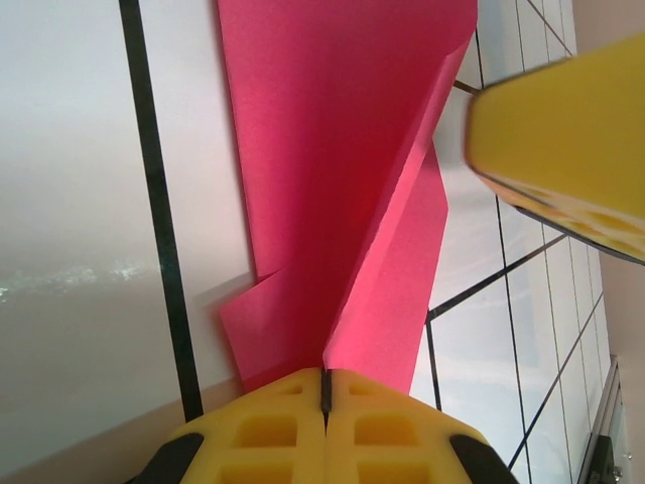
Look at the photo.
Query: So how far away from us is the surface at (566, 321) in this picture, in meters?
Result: I'd say 0.343 m.
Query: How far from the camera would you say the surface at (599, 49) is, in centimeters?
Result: About 6.5 cm from the camera.
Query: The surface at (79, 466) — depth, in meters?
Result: Maybe 0.064 m.
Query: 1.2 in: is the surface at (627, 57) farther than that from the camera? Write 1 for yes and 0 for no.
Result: 1
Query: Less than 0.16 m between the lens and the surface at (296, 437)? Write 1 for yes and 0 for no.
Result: 1
